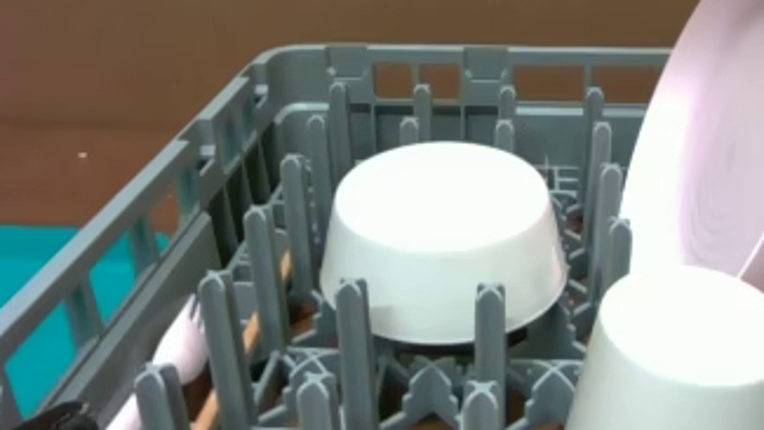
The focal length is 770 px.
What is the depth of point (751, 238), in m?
0.297
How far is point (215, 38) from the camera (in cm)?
62.1
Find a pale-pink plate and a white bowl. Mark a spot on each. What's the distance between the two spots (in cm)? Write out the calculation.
Pale-pink plate: pixel (746, 130), depth ~ 34.3 cm
White bowl: pixel (443, 217), depth ~ 32.5 cm
Difference in the image plane ~ 14.1 cm
Depth difference = 34.3 - 32.5 = 1.8 cm
Total distance = sqrt(difference in the image plane**2 + depth difference**2) = sqrt(14.1**2 + 1.8**2) = 14.2 cm
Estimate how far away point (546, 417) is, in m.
0.320
